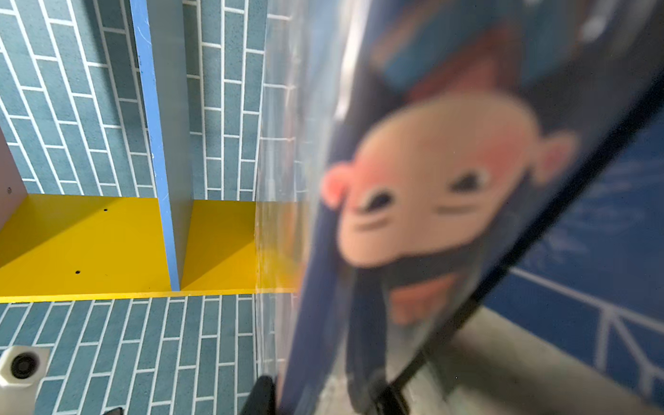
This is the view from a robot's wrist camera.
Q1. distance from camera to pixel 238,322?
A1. 77.6 centimetres

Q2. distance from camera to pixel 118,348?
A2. 66.9 centimetres

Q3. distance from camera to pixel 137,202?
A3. 55.8 centimetres

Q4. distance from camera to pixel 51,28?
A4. 52.6 centimetres

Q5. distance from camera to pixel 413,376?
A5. 11.5 centimetres

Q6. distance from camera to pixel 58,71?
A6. 57.0 centimetres

